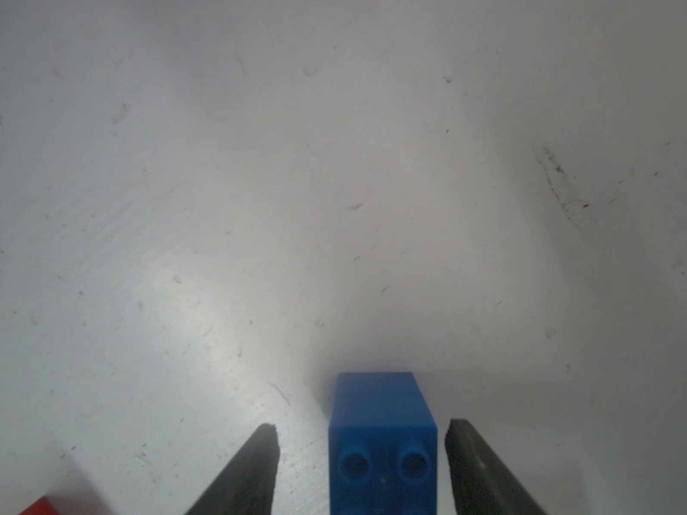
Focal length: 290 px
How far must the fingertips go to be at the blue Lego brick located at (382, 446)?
0.015 m
